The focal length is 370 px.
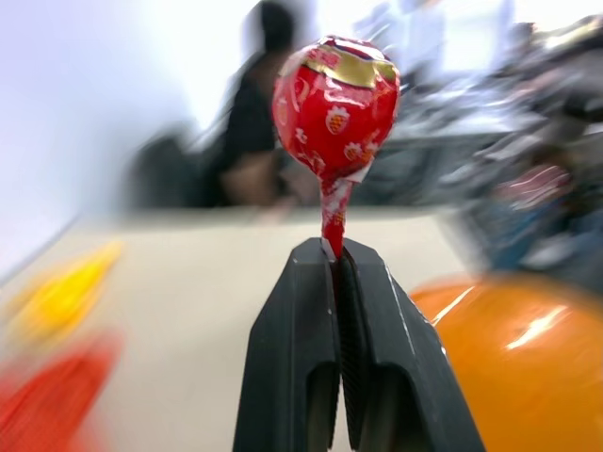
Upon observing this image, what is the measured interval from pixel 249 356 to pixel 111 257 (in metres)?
0.700

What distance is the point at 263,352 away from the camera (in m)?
0.063

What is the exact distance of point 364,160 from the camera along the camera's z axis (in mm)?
83

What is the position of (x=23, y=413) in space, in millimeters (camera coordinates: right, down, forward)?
(-248, 167, 323)

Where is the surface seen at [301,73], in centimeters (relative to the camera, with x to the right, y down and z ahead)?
(0.0, -3.4, 8.2)

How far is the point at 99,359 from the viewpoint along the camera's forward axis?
15.61 inches

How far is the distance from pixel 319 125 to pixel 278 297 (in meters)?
0.038

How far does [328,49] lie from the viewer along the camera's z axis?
0.083 metres

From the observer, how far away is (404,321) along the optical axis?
0.215 feet

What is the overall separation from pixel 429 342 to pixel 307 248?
36 millimetres

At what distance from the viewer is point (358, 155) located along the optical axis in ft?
0.270

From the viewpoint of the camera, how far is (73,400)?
34.9 cm

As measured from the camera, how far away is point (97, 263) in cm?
63.0

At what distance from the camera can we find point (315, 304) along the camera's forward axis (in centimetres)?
6.8

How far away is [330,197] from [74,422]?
37.4 centimetres

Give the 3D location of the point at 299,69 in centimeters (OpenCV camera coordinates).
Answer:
(0.0, -3.5, 8.2)

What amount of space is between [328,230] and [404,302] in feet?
0.086
